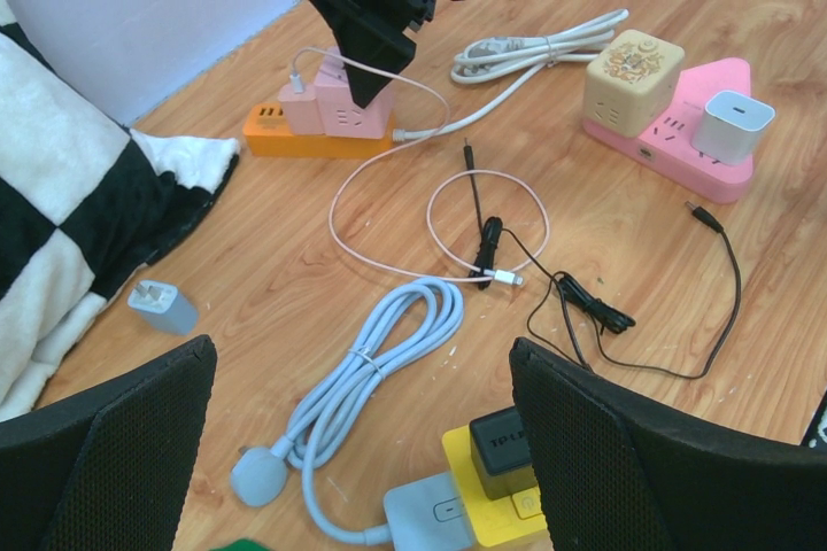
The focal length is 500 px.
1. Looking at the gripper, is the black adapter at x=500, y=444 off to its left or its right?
right
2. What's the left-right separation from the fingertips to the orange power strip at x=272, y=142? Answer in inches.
4 inches to the left
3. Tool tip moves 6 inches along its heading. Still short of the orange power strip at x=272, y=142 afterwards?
yes
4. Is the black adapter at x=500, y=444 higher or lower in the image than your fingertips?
lower
